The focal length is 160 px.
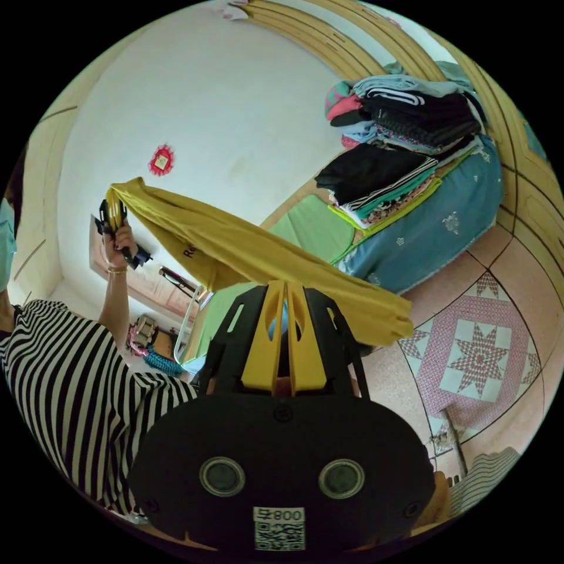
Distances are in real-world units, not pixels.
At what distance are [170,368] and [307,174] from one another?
4717mm

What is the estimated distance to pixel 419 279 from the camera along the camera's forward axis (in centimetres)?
73.4

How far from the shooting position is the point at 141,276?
8.117 feet

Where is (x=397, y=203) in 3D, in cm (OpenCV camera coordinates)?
(43.6, -32.0, 48.7)

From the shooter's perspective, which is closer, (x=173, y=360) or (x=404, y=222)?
(x=404, y=222)

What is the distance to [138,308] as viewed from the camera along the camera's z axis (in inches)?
112.34

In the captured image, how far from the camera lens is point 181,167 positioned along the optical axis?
1.350m

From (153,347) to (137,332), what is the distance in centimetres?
49.9

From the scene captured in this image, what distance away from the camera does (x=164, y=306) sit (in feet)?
10.288

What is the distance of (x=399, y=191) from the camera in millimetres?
441

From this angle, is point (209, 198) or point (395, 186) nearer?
point (395, 186)

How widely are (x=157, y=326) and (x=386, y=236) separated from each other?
15.160 ft

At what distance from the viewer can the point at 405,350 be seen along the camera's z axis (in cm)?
85.4

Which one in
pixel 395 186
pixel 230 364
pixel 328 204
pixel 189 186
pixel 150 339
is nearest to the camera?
pixel 230 364

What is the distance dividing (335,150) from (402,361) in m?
1.961

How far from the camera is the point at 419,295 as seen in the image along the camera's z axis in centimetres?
87.9

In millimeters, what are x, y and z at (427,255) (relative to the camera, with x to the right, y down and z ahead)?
(700, -157, 599)

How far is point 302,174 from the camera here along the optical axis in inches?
59.16

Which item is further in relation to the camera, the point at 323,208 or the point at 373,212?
the point at 323,208

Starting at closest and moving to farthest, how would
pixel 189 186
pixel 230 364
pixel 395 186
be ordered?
pixel 230 364 < pixel 395 186 < pixel 189 186

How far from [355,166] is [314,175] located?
1.151 metres

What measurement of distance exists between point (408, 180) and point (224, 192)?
5.889 feet

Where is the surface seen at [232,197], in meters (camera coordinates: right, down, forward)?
(-0.582, -1.033, 1.670)
